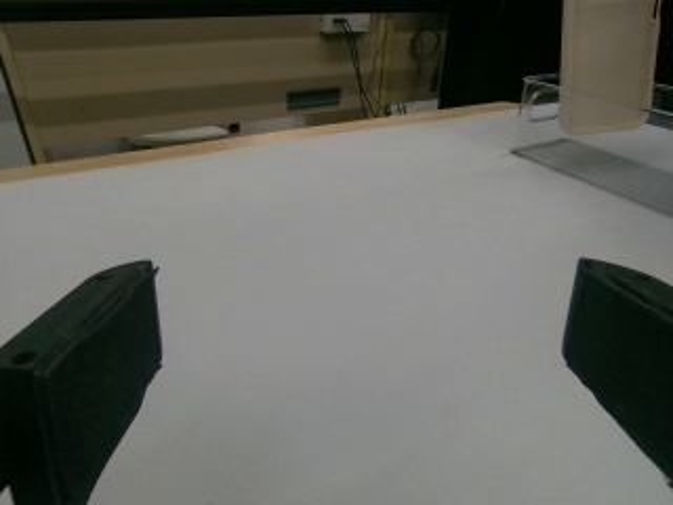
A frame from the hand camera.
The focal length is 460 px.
- the spot at pixel column 406, row 411 depth (from camera): 7.6 inches.
- viewer distance to the spot at pixel column 299, row 390: 7.9 inches.
- camera depth of the spot at pixel column 566, row 106: 16.8 inches.
- the spot at pixel column 617, row 476 z distance from camera: 6.8 inches.
- viewer distance to the spot at pixel column 385, row 350: 8.8 inches.
- the spot at pixel column 573, row 407 depth estimate: 7.9 inches.
- Euclidean distance the spot at pixel column 385, row 350 to the spot at pixel column 573, row 407: 3.3 inches.
